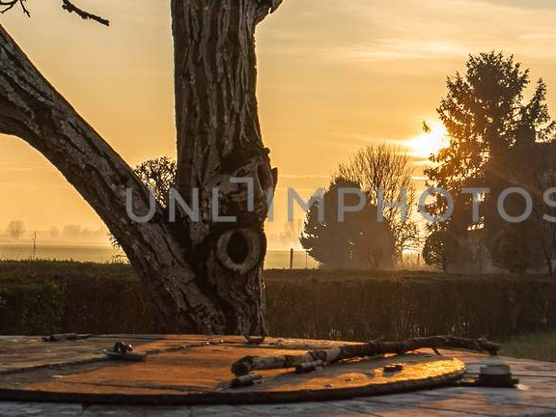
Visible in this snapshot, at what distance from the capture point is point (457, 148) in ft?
117

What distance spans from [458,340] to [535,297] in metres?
14.0

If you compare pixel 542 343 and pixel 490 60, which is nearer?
pixel 542 343

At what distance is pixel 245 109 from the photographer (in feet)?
18.9

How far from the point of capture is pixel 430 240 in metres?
31.8

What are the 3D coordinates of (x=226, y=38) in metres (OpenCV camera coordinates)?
(-0.26, -0.87, 5.79)

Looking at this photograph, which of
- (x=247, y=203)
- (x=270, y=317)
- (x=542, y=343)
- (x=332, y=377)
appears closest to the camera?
(x=332, y=377)

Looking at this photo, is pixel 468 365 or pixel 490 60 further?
pixel 490 60

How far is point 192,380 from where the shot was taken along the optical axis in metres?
3.08

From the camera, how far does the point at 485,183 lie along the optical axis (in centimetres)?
3384

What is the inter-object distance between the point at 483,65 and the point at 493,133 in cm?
226

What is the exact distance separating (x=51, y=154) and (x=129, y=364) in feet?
7.68

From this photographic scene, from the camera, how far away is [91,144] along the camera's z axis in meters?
5.68

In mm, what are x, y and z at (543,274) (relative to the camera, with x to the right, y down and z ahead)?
(4994, 1241, 20921)

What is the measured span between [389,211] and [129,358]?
33.9 meters

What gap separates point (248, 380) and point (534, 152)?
2861 cm

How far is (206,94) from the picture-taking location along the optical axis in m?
5.72

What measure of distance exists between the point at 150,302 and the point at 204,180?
5687 mm

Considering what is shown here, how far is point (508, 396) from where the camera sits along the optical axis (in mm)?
3062

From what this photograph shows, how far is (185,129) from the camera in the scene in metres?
5.77

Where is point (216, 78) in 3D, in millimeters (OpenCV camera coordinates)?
(-306, -656, 5727)

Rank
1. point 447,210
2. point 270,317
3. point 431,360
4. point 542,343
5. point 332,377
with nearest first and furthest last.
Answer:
point 332,377
point 431,360
point 270,317
point 542,343
point 447,210

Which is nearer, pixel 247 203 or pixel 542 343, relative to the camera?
pixel 247 203
